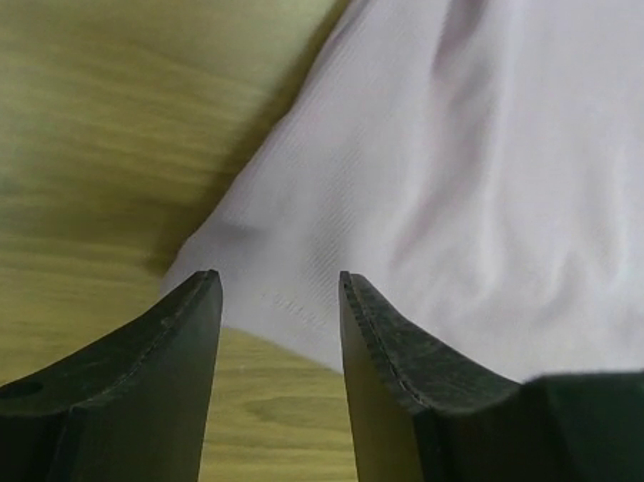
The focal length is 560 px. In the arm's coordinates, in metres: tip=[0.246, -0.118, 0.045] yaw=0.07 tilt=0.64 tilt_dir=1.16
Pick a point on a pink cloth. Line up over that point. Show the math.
Pink cloth: at (514, 143)
Going straight down, the gripper lands at: (248, 240)
Gap right in the image ≈ 0.097 m
Gap up in the image ≈ 0.026 m
Image right, in the arm's axes = (cos(yaw), sin(yaw)) = (cos(0.07), sin(0.07)) = (0.998, 0.070)
Image up, in the arm's axes = (-sin(yaw), cos(yaw)) = (-0.070, 0.998)
Move = gap right × image right + gap up × image up = 0.097 × (0.998, 0.070) + 0.026 × (-0.070, 0.998) = (0.095, 0.033) m
Target = tip + move = (0.246, -0.118) + (0.095, 0.033) = (0.341, -0.085) m
Length of the move = √(0.095² + 0.033²) = 0.101 m
Lined up to begin with (within 0.02 m)? 0.101 ≥ 0.02, so no
